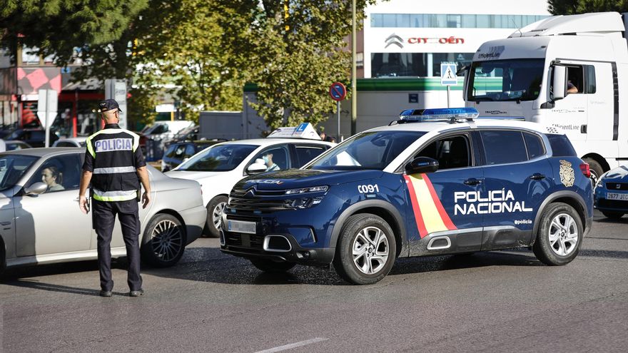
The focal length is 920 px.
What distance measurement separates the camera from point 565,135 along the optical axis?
10.8 m

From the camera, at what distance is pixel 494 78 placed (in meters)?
18.3

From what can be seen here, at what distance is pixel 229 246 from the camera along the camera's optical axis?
9.38 metres

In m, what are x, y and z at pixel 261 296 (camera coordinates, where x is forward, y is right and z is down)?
(8.62, -0.49, 1.13)

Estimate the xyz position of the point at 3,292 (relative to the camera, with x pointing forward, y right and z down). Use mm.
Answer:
(9008, -3044, 1142)

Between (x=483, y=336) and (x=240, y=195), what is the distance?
3321 millimetres

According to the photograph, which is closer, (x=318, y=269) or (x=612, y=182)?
(x=318, y=269)

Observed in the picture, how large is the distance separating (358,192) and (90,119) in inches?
2209

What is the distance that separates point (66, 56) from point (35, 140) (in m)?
18.1

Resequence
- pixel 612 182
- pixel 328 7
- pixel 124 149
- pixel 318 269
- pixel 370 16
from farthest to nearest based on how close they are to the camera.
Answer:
pixel 370 16 > pixel 328 7 > pixel 612 182 > pixel 318 269 > pixel 124 149

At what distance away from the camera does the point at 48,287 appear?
9344mm

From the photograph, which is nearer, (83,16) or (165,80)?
(83,16)

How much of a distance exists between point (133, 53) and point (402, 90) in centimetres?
1107

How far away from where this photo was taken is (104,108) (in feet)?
28.1

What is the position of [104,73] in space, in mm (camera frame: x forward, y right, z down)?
(34812, -7947, -3899)

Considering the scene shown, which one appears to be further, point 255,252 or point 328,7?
point 328,7

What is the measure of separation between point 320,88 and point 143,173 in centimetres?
2227

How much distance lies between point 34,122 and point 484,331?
5784 cm

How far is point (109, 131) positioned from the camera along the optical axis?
8.48 metres

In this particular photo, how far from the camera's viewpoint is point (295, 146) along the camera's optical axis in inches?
581

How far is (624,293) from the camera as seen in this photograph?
855 centimetres

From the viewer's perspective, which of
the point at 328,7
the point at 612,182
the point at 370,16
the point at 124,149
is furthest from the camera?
the point at 370,16

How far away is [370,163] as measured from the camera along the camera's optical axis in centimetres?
955
